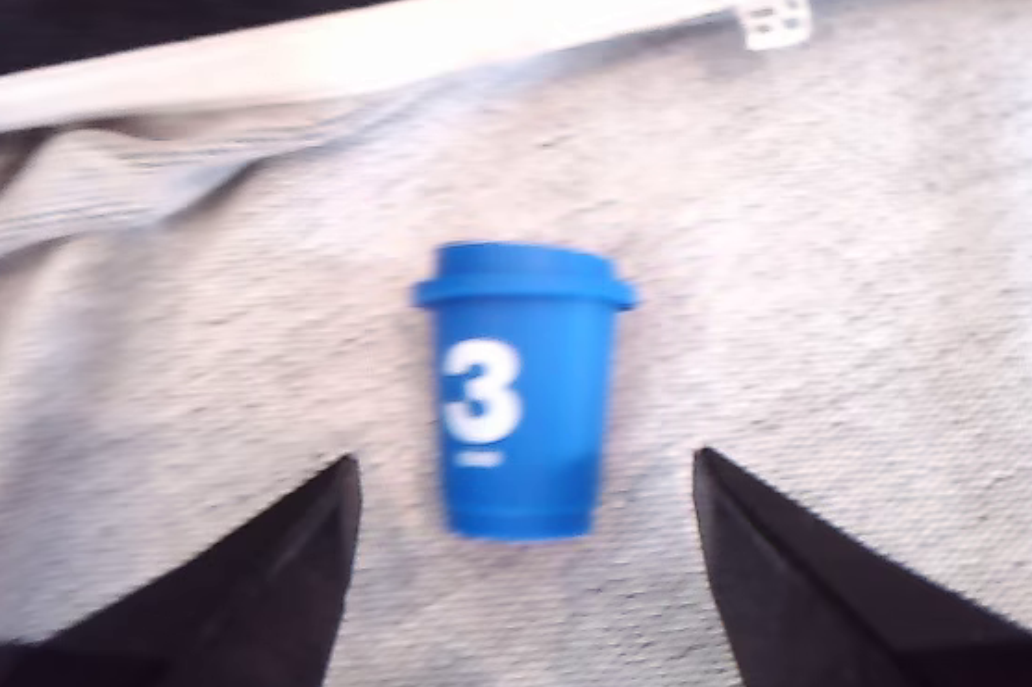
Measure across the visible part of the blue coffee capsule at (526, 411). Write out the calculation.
Actual size: about 4.6 cm
Edge pixels: (526, 245), (526, 539)
Size in the image = 539 - 245 = 294 px
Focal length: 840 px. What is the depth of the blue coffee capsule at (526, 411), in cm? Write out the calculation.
Depth = focal length * actual size / size in the image = 840 * 4.6 / 294 = 13.1 cm
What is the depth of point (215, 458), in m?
0.153
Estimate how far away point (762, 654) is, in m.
0.104
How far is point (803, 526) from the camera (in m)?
0.102
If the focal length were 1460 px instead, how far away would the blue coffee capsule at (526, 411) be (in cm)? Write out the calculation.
Depth = focal length * actual size / size in the image = 1460 * 4.6 / 294 = 22.8 cm
